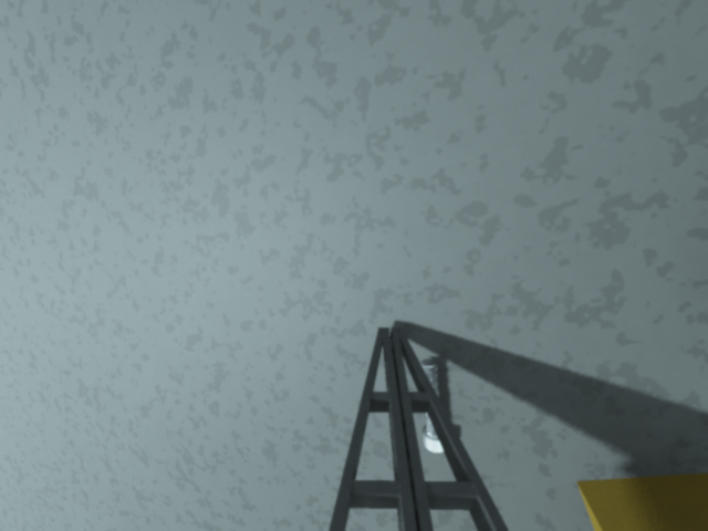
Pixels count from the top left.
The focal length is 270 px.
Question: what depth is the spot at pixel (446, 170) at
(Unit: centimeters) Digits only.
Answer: 9.0

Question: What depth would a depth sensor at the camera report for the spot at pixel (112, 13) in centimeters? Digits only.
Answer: 11.5

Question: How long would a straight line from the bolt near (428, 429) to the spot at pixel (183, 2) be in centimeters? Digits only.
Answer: 18.9

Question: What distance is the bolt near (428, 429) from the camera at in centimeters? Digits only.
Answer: 10.2

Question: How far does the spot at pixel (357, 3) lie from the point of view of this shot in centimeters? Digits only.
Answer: 8.8

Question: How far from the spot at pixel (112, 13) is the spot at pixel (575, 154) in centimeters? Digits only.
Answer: 18.7

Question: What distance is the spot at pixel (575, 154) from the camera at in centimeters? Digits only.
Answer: 7.9

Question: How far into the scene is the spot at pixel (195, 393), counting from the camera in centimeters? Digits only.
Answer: 14.3

